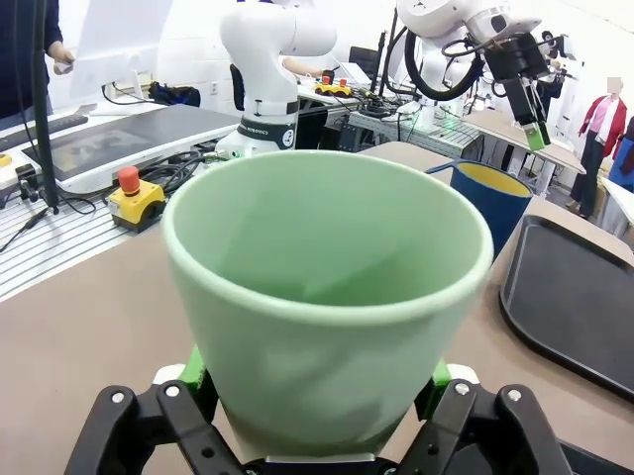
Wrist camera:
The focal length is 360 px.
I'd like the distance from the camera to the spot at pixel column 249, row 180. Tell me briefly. Maybe 0.108 meters.
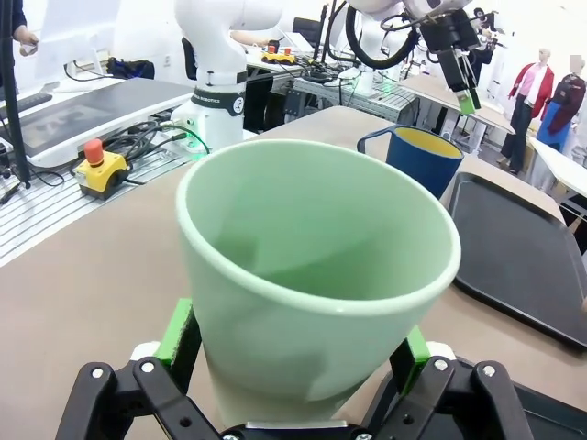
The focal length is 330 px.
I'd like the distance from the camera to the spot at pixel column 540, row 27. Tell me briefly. Maybe 2.436 meters.
